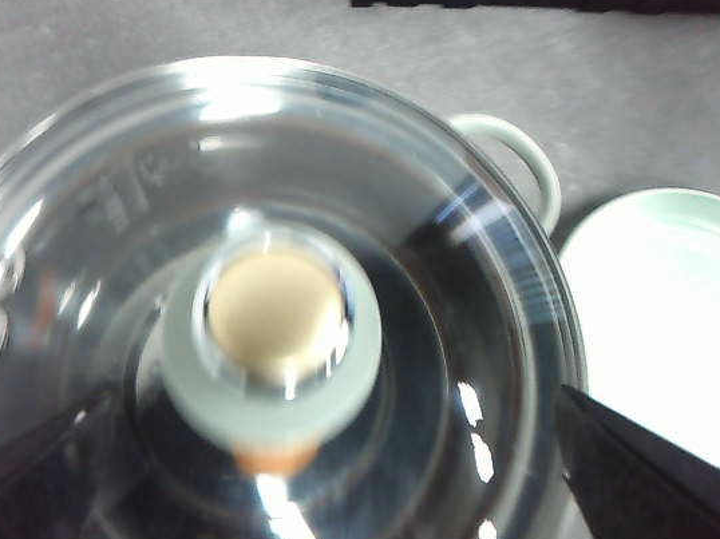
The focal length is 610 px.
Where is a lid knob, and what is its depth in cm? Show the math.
Pixel: (273, 320)
Opposite edges: (226, 266), (329, 358)
Size in the image = √((329 − 226)² + (358 − 266)²) = 138 px
True size ≈ 3.9 cm
Distance from the camera = focal length × true size ÷ size in the image = 610 × 3.9 ÷ 138 = 17.2 cm
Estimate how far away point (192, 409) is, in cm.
18.7
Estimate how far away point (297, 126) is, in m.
0.276
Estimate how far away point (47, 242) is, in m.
0.242
